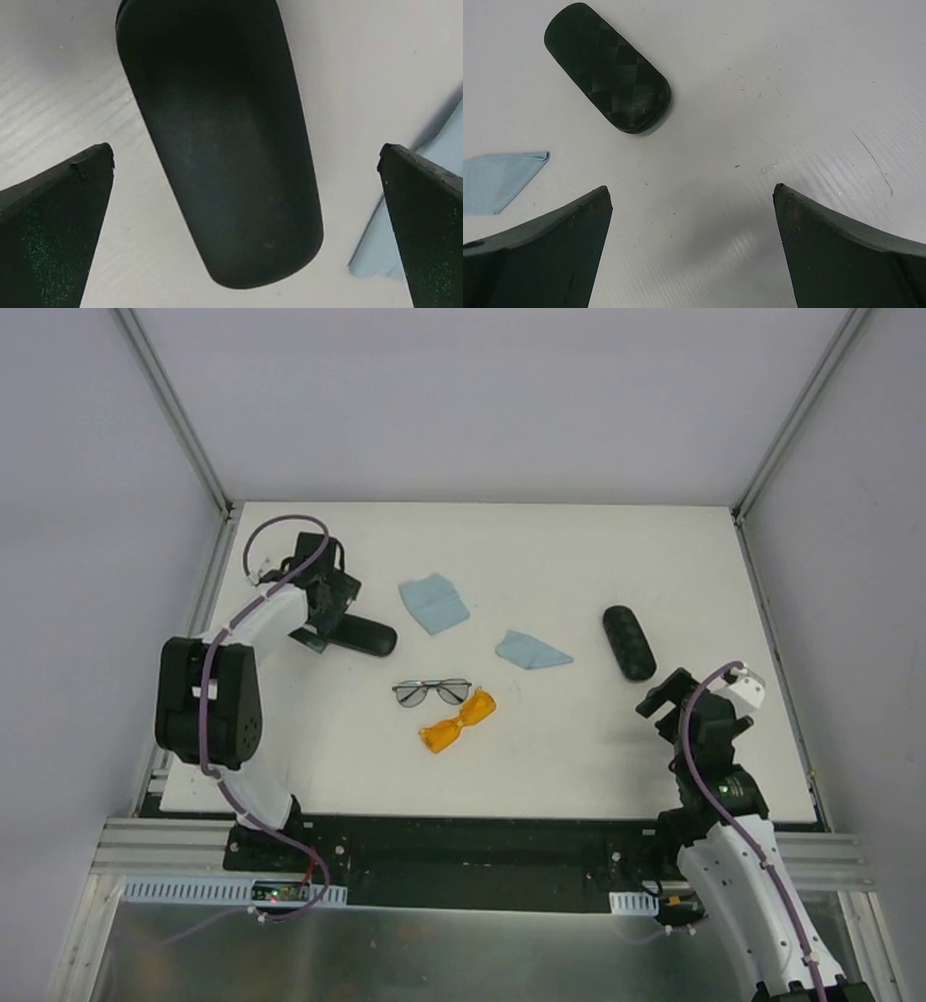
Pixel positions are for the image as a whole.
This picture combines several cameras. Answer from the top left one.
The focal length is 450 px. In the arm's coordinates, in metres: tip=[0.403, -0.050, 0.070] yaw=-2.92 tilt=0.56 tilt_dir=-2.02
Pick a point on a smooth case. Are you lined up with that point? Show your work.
Smooth case: pixel (219, 127)
Where the gripper would land: (222, 118)
Error right in the image ≈ -0.001 m
Error up in the image ≈ -0.004 m
Image right, in the arm's axes = (cos(yaw), sin(yaw)) = (cos(-2.92), sin(-2.92)) = (-0.976, -0.220)
Image up, in the arm's axes = (-sin(yaw), cos(yaw)) = (0.220, -0.976)
Move = error right * image right + error up * image up = -0.001 * (-0.976, -0.220) + (-0.004) * (0.220, -0.976) = (0.000, 0.004) m
New position = tip + move = (0.403, -0.050) + (0.000, 0.004) = (0.403, -0.046) m
Distance to move = sqrt(0.000^2 + 0.004^2) = 0.004 m
Lined up (within 0.02 m)? 0.004 < 0.02, so yes
